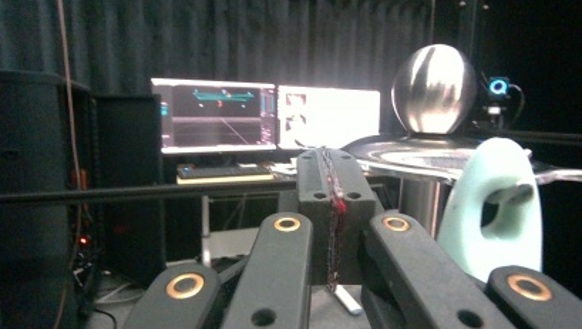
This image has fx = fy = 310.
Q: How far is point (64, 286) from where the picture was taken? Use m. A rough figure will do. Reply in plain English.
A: I'd estimate 1.2 m.
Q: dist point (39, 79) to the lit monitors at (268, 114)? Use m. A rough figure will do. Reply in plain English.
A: My estimate is 0.9 m.
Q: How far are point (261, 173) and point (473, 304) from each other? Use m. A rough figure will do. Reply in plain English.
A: Around 1.4 m.
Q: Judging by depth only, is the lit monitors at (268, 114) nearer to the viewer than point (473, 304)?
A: No
